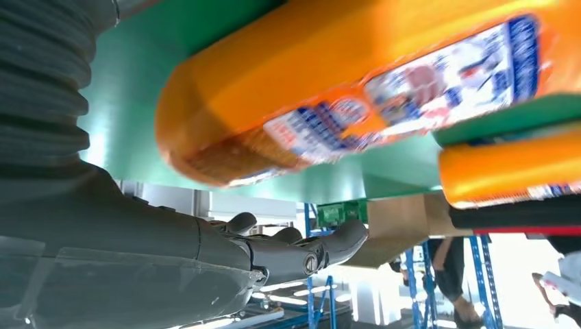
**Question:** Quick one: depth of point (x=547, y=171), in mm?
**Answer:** 301 mm.

